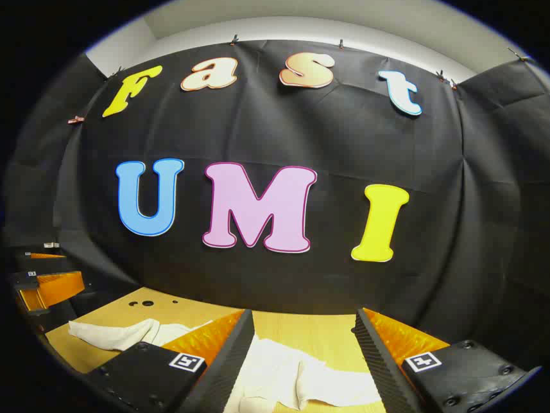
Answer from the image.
Please compare the pale wooden desk at pixel (316,335) and the spot at (296,319) and say which is nearer to the camera. Format: JSON

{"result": "pale wooden desk at pixel (316,335)"}

Need the farther of the spot at (320,321) and the spot at (273,340) from the camera. Format: JSON

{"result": "spot at (320,321)"}

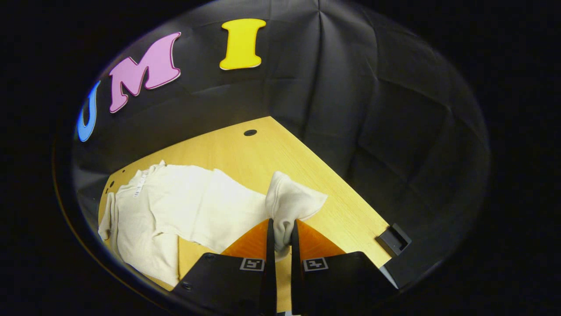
Please compare the spot at (367,129) and the spot at (269,164) and say which is nearer to the camera. Format: JSON

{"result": "spot at (269,164)"}

Need the farther of the spot at (365,244) and the black cloth wall at pixel (372,109) from the camera. Format: JSON

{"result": "black cloth wall at pixel (372,109)"}

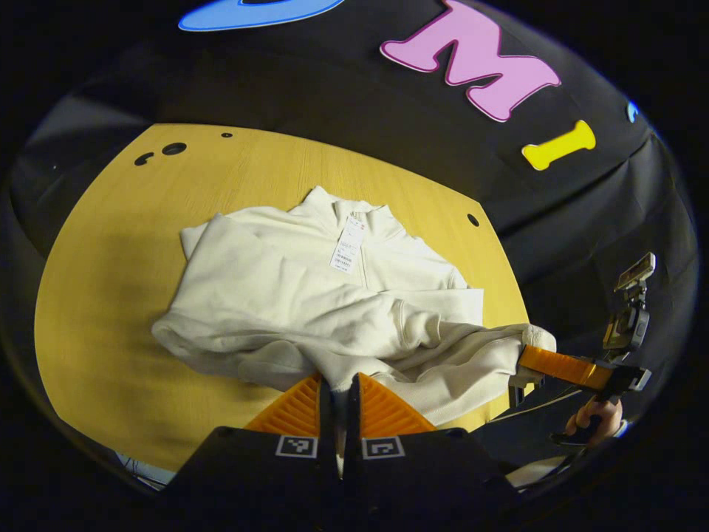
Please compare the spot at (376,145) and the spot at (165,308) and say which is nearer to the camera. Format: JSON

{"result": "spot at (165,308)"}

Need the farther of the spot at (256,293) and the spot at (317,126) from the camera. Format: JSON

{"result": "spot at (317,126)"}

